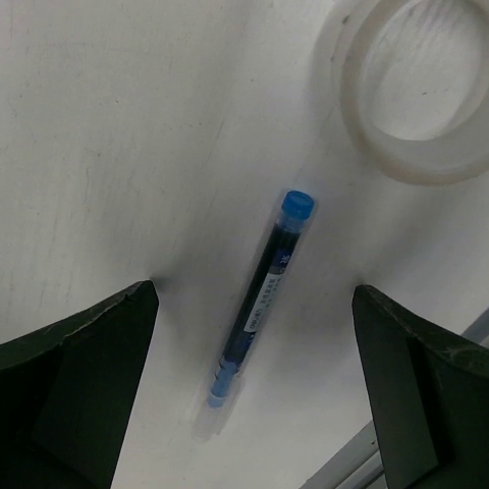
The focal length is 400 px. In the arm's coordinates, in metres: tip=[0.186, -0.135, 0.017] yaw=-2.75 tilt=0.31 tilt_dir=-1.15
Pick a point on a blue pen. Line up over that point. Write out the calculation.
Blue pen: pixel (264, 280)
Going straight down, the gripper lands at: (253, 293)
Offset right in the picture ≈ 0.004 m
Offset up in the picture ≈ 0.008 m
Picture right, in the arm's axes = (cos(yaw), sin(yaw)) = (cos(-2.75), sin(-2.75)) = (-0.924, -0.382)
Picture up, in the arm's axes = (-sin(yaw), cos(yaw)) = (0.382, -0.924)
Move = offset right × picture right + offset up × picture up = 0.004 × (-0.924, -0.382) + 0.008 × (0.382, -0.924) = (-0.001, -0.009) m
New position = tip + move = (0.186, -0.135) + (-0.001, -0.009) = (0.185, -0.144) m
Distance to move = √((-0.001)² + (-0.009)²) = 0.009 m
Lined up to begin with (within 0.02 m)? 0.009 < 0.02, so yes
